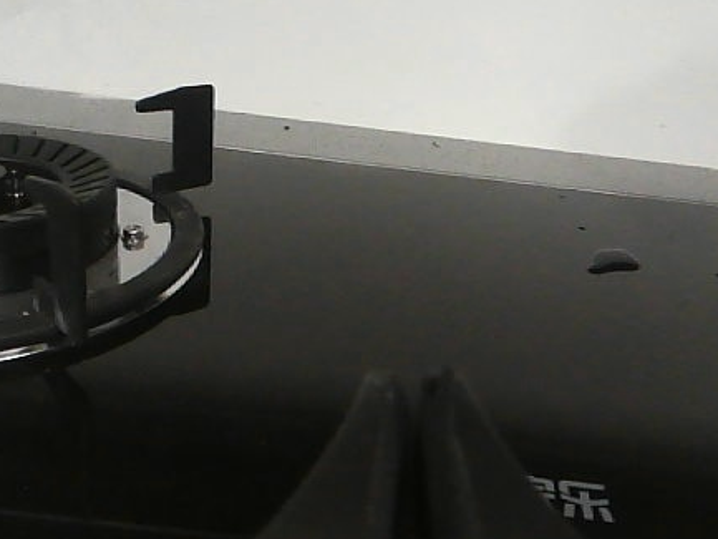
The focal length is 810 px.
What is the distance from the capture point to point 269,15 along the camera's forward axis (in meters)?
0.542

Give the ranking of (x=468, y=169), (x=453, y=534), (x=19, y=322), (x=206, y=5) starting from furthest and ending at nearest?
1. (x=206, y=5)
2. (x=468, y=169)
3. (x=19, y=322)
4. (x=453, y=534)

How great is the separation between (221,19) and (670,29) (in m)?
0.300

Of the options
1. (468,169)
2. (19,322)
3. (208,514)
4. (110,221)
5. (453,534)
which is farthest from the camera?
(468,169)

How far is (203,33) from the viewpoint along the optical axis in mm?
553

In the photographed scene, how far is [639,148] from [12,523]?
0.461m

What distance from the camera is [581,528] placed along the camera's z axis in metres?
0.230

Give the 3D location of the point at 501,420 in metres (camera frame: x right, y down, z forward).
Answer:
(0.047, 0.050, 0.274)

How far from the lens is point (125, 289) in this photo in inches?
12.41

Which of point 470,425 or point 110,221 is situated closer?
point 470,425

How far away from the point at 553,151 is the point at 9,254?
1.225ft

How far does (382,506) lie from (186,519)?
159 mm

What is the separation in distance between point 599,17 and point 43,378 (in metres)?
0.407

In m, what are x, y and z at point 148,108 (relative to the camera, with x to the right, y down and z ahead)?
(-0.095, -0.073, 0.373)

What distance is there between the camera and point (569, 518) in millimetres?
233

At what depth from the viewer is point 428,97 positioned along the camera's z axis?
1.823 feet

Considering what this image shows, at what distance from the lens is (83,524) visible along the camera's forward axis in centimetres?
22.4

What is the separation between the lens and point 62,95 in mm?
578

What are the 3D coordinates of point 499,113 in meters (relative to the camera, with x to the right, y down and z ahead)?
(0.098, -0.108, 0.556)

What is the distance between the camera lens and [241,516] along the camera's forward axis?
9.02 inches

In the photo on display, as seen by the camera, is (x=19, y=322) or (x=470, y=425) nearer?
(x=470, y=425)

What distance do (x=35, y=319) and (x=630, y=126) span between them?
0.410 meters

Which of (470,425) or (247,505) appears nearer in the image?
(470,425)
